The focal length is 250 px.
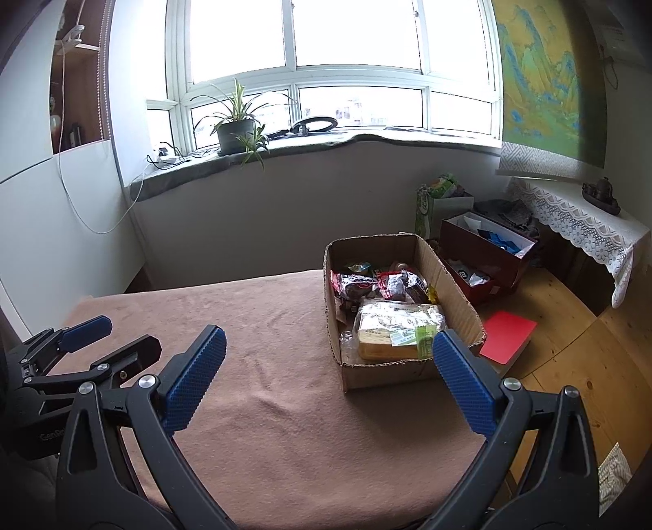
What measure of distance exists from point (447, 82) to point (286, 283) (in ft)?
5.845

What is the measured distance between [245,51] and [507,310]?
1.807 meters

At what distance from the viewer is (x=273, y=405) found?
240mm

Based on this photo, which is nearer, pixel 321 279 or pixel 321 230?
pixel 321 279

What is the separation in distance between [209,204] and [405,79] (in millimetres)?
1421

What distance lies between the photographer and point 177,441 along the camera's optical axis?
0.188 m

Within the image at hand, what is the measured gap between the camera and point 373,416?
0.223 metres

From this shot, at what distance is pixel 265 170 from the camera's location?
0.756 meters

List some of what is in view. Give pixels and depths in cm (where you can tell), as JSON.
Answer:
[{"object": "potted plant", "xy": [234, 130], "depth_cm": 71.7}, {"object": "wrapped bread loaf", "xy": [397, 328], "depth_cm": 28.2}, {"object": "lace-covered side table", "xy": [582, 228]}, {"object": "cardboard box", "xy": [456, 297], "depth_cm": 29.5}, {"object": "red folder", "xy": [507, 336], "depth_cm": 49.6}, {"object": "brown cloth", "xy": [261, 326], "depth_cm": 35.4}]

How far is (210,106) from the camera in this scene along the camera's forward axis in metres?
1.218

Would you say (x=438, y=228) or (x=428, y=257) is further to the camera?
(x=438, y=228)

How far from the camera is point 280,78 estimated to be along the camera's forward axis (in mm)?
1188

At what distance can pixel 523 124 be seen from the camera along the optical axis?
0.732 meters

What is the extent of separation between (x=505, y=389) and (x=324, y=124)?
1.401 meters

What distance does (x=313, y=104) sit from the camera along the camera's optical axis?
1.329m

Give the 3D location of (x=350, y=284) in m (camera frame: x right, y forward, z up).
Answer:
(0.031, 0.337, -0.036)

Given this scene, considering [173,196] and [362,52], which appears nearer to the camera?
[173,196]

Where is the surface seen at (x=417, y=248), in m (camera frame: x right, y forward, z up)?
(0.159, 0.426, 0.015)
